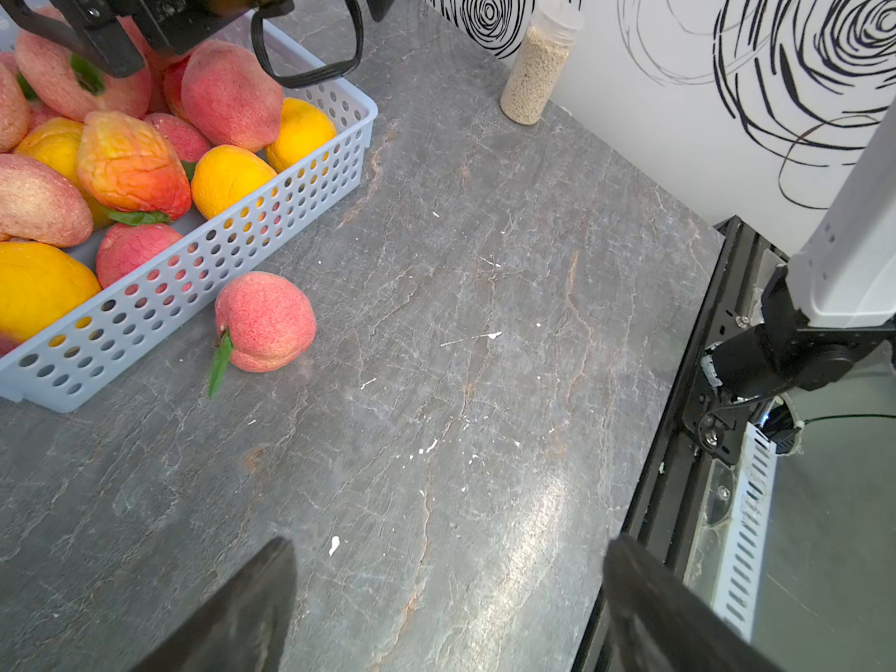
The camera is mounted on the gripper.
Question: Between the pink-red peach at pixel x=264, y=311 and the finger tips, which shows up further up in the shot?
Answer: The pink-red peach at pixel x=264, y=311

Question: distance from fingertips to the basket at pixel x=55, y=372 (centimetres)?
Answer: ~26.8 cm

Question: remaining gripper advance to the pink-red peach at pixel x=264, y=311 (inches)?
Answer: ~6.9 in

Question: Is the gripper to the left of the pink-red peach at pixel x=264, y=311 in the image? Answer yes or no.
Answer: No

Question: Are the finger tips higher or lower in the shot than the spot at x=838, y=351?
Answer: Lower

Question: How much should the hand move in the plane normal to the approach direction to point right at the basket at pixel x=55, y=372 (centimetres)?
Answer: Left: 23.3 cm and down: 2.9 cm

